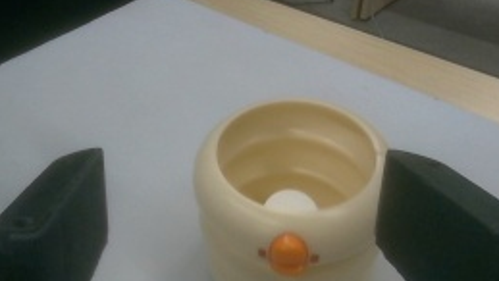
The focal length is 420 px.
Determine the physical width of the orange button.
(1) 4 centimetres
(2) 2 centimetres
2
